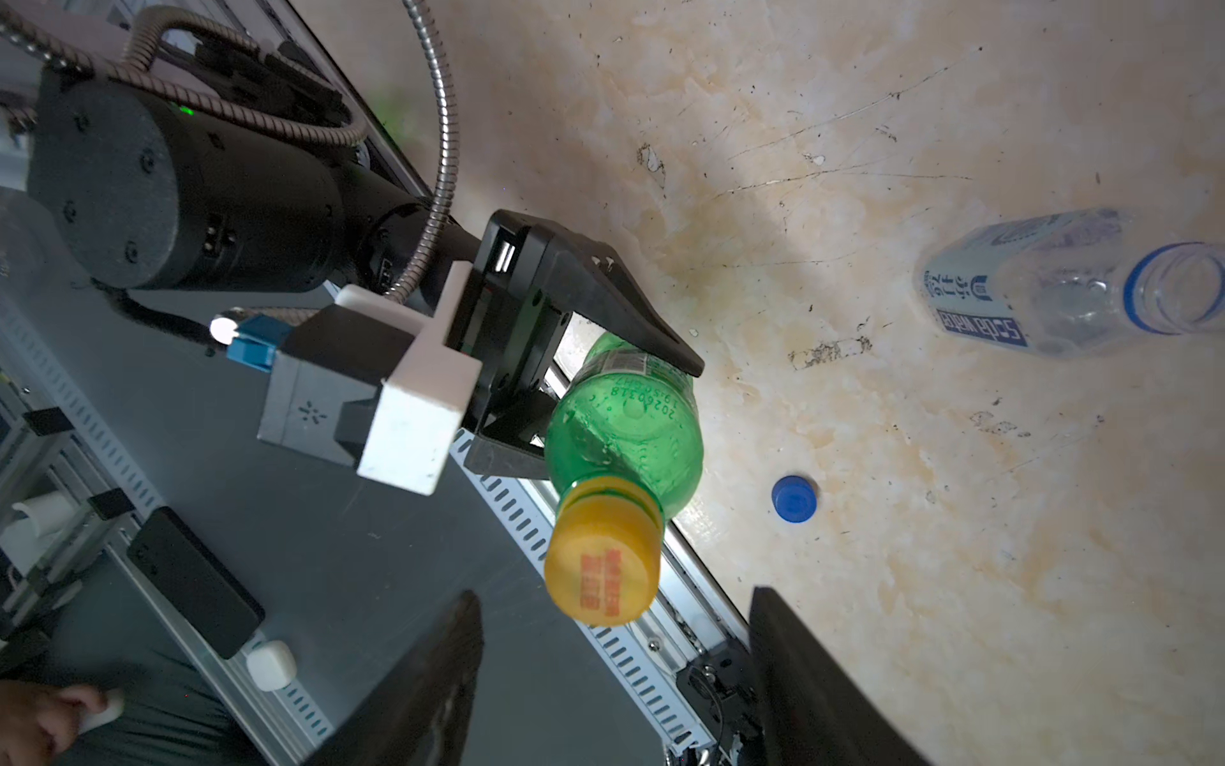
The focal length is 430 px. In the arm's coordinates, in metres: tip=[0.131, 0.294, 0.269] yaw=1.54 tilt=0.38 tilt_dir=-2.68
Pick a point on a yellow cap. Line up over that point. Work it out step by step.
Yellow cap: at (603, 563)
Spot straight below the gripper: (626, 596)
Error right in the image ~ -0.005 m
Error up in the image ~ 0.008 m
Image right, in the arm's axes = (cos(yaw), sin(yaw)) = (cos(1.54), sin(1.54)) = (0.031, 1.000)
Image up, in the arm's axes = (-sin(yaw), cos(yaw)) = (-1.000, 0.031)
Move = error right * image right + error up * image up = -0.005 * (0.031, 1.000) + 0.008 * (-1.000, 0.031) = (-0.008, -0.005) m
Goal = tip + move = (0.131, 0.294) + (-0.008, -0.005) = (0.123, 0.289) m
Distance to move = sqrt((-0.008)**2 + (-0.005)**2) = 0.009 m
Lined up already (within 0.02 m)? 0.009 < 0.02, so yes
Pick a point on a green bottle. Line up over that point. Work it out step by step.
Green bottle: at (624, 426)
Spot straight below the gripper: (626, 596)
Error right in the image ~ -0.010 m
Error up in the image ~ 0.027 m
Image right, in the arm's axes = (cos(yaw), sin(yaw)) = (cos(1.54), sin(1.54)) = (0.031, 1.000)
Image up, in the arm's axes = (-sin(yaw), cos(yaw)) = (-1.000, 0.031)
Move = error right * image right + error up * image up = -0.010 * (0.031, 1.000) + 0.027 * (-1.000, 0.031) = (-0.027, -0.009) m
Goal = tip + move = (0.131, 0.294) + (-0.027, -0.009) = (0.104, 0.285) m
Distance to move = sqrt((-0.027)**2 + (-0.009)**2) = 0.028 m
Lined up already (within 0.02 m)? 0.028 >= 0.02, so no
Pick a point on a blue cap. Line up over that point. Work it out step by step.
Blue cap: at (794, 498)
Spot straight below the gripper: (626, 596)
Error right in the image ~ 0.091 m
Error up in the image ~ -0.067 m, after correcting for the viewing angle (in raw pixels, the point is above the landing spot)
Image right, in the arm's axes = (cos(yaw), sin(yaw)) = (cos(1.54), sin(1.54)) = (0.031, 1.000)
Image up, in the arm's axes = (-sin(yaw), cos(yaw)) = (-1.000, 0.031)
Move = error right * image right + error up * image up = 0.091 * (0.031, 1.000) + (-0.067) * (-1.000, 0.031) = (0.070, 0.089) m
Goal = tip + move = (0.131, 0.294) + (0.070, 0.089) = (0.201, 0.383) m
Distance to move = sqrt(0.070**2 + 0.089**2) = 0.113 m
Lined up already (within 0.02 m)? 0.113 >= 0.02, so no
